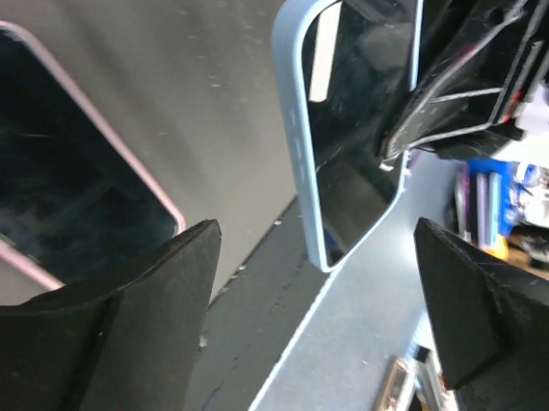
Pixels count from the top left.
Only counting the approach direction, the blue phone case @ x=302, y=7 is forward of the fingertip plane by 0.9 inches.
